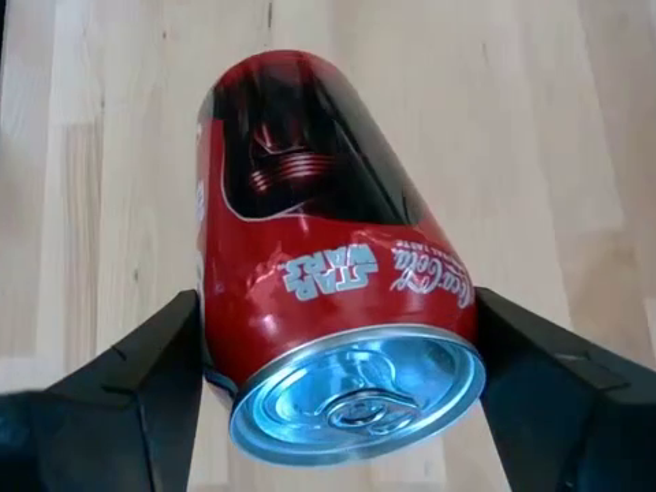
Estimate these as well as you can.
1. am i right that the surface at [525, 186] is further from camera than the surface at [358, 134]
yes
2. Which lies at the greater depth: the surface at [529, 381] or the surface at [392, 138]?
the surface at [392, 138]
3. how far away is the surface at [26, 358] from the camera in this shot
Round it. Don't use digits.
twelve inches
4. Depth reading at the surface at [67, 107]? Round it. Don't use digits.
fourteen inches
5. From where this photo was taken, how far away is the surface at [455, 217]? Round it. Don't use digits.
thirteen inches
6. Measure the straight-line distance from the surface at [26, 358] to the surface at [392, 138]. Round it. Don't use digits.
twelve inches
